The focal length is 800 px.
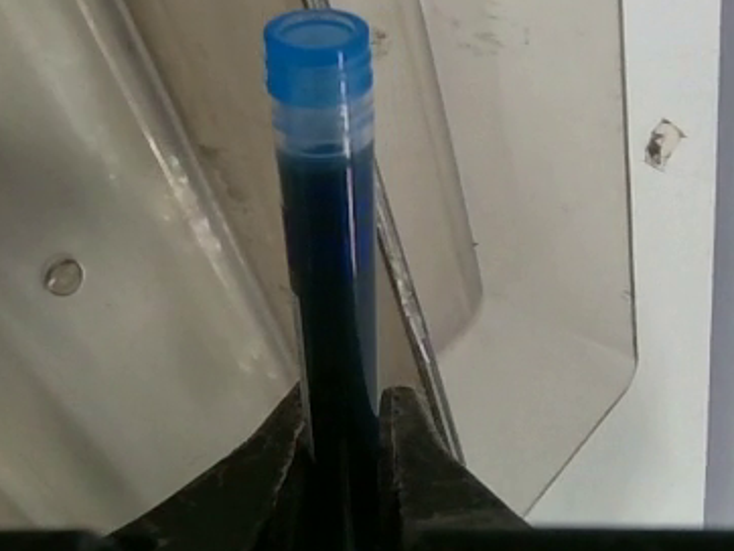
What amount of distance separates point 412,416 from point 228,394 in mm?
98

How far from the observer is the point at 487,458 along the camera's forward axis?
0.23 metres

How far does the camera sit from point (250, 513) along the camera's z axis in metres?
0.08

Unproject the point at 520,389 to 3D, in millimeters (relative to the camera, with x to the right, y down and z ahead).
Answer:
(49, 37, 253)

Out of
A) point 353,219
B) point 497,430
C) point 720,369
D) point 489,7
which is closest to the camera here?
point 353,219

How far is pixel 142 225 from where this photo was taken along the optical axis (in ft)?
0.57

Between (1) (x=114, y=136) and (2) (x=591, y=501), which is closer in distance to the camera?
(1) (x=114, y=136)

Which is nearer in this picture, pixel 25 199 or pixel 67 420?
pixel 25 199

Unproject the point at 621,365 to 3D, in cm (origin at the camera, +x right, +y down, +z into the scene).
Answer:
(7.8, 2.8, 24.2)

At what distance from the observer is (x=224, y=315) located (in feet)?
0.65

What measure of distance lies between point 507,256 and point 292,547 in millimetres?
178

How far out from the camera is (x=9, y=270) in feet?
0.51

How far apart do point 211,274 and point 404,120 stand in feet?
0.23

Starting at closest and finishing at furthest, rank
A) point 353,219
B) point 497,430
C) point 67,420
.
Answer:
point 353,219 → point 67,420 → point 497,430

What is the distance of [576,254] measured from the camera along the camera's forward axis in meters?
0.23

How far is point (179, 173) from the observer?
0.579 ft

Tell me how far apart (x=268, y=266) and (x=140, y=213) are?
0.03 m

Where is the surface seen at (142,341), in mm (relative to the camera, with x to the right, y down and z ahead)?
(-52, 15, 184)

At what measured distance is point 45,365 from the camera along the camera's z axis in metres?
0.17

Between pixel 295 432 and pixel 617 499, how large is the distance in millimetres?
399

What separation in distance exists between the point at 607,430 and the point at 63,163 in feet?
1.10

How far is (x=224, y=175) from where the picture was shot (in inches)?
6.99

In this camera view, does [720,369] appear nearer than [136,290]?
No
